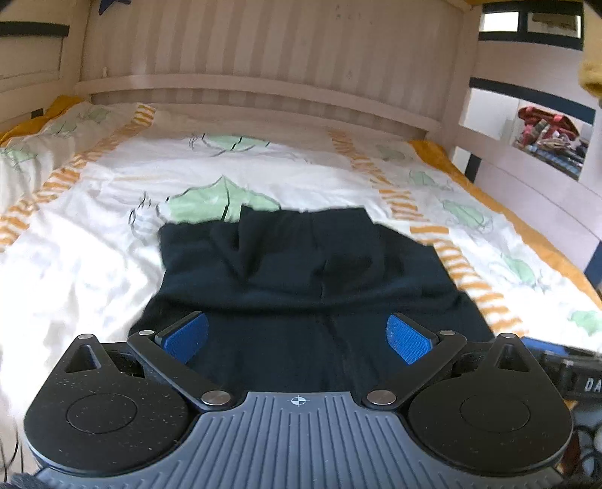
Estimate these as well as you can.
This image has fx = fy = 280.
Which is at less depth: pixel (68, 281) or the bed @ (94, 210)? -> pixel (68, 281)
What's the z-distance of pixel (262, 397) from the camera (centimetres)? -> Its depth is about 6.2 cm.
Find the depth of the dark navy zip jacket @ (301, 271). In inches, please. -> Close to 11.9 in.
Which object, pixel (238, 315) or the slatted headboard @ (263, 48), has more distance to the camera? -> My answer is the slatted headboard @ (263, 48).
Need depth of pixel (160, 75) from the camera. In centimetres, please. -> The camera is 89.5 cm from pixel (160, 75).
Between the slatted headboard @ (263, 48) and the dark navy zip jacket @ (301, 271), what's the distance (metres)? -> approx 1.089 m
